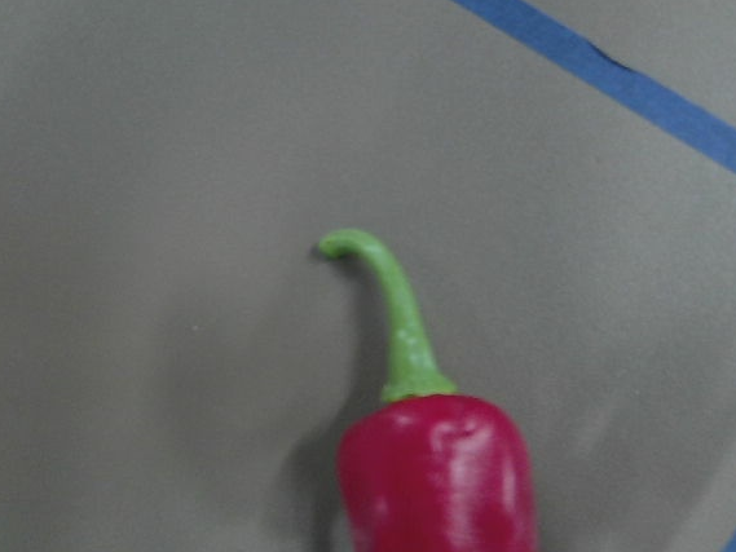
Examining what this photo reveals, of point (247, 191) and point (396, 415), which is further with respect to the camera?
point (247, 191)

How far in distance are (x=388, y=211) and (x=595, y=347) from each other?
6.5 cm

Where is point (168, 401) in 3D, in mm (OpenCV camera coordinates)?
(-56, 35, 170)

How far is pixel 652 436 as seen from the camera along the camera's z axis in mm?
150

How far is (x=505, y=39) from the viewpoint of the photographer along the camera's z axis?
16.2cm

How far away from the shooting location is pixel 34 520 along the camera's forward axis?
17.5 centimetres

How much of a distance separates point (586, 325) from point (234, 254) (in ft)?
0.32

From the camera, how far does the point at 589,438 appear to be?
0.15m

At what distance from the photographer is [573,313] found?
15.5 cm

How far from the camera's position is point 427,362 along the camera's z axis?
0.495ft

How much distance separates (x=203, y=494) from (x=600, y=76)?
156mm

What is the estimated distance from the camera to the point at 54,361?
0.18 metres

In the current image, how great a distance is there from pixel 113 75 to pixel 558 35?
0.423 ft

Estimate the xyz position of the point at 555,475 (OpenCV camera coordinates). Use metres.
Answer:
(0.048, 0.051, 0.153)

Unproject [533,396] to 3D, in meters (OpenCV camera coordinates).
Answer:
(0.043, 0.031, 0.155)

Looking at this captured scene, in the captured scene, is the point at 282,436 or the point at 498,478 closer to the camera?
the point at 498,478

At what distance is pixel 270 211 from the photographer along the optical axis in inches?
6.67

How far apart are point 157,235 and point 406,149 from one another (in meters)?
0.08

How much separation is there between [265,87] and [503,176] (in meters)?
0.07

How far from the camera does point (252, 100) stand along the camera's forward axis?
17.2 centimetres

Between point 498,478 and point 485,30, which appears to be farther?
point 485,30
